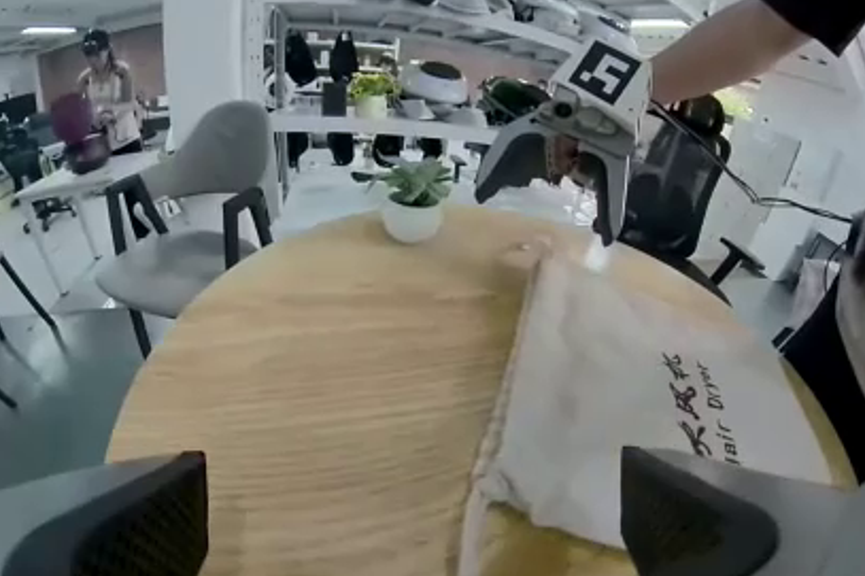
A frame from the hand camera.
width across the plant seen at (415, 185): 2.2 in
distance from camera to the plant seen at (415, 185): 11.2 in
